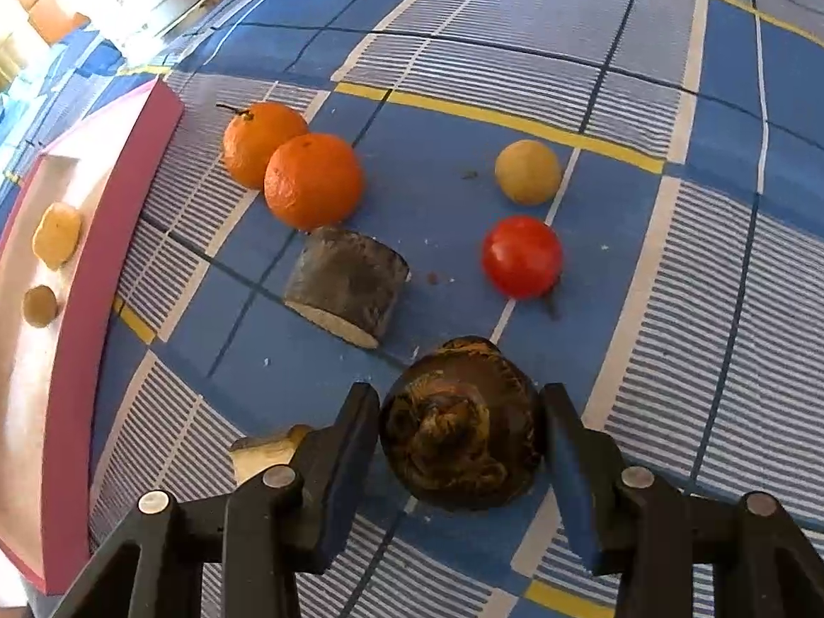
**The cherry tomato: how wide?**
~0.026 m

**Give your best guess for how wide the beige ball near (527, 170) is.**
~0.023 m

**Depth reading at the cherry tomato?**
~0.132 m

